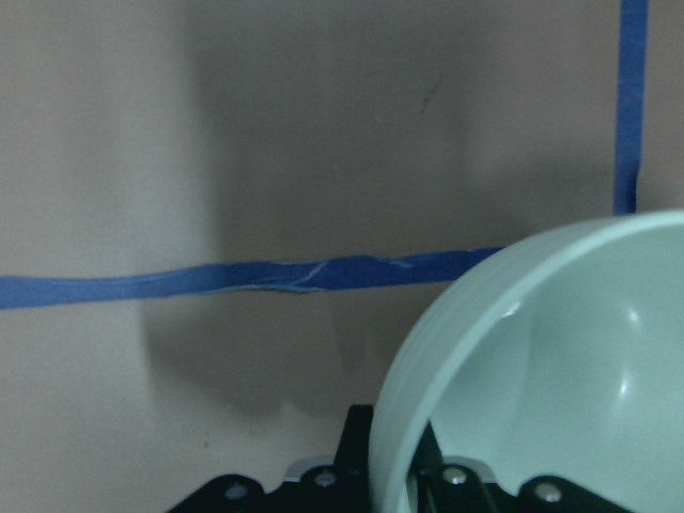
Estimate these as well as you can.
(1) Let me know the depth of pixel (11,242). In inches, please. Round it. Return JSON.
Solution: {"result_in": 6}
(2) Give me the range from the camera to pixel (39,49). In inches, please. Round it. Return JSON.
Solution: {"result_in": 5}
(3) Guess how far pixel (301,426) is from the lens. In inches, please. Round it. Return JSON.
Solution: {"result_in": 7}
(4) Pixel (39,49) and pixel (301,426): distance, in inches? Round it. Return JSON.
Solution: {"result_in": 5}
(5) Find the depth of pixel (519,389). In inches, please. Round it. Return JSON.
Solution: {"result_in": 6}
